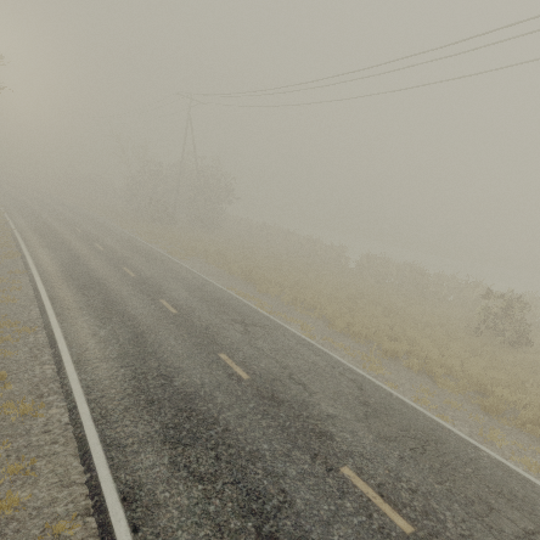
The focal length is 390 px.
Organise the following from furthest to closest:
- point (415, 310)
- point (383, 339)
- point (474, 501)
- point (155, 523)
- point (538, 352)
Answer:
point (415, 310)
point (538, 352)
point (383, 339)
point (474, 501)
point (155, 523)

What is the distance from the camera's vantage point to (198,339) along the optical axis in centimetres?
1129

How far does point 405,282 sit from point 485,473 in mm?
20667

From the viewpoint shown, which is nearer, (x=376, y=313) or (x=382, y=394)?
(x=382, y=394)

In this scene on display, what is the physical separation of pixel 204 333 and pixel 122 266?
344 inches

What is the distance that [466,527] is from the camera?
549cm

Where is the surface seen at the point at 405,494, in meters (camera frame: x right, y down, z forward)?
(2.26, 3.75, 6.03)

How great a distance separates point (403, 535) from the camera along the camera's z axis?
5.16 meters

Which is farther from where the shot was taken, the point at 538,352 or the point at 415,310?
the point at 415,310

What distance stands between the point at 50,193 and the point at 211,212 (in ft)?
87.3

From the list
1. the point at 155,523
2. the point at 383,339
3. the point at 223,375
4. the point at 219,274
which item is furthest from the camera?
the point at 219,274

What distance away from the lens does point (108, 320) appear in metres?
11.9

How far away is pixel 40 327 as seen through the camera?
11.1m

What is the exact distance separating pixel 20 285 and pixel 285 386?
11.3 meters

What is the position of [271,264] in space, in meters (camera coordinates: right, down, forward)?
(0.14, -0.23, 25.21)

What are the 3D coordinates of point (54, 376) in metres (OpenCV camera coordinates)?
(-4.84, 2.42, 8.62)

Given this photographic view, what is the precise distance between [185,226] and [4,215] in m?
14.2

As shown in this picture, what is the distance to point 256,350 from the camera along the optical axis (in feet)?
36.5

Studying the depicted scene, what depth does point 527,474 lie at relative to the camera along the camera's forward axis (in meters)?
7.21

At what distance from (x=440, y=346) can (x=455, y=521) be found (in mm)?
9486
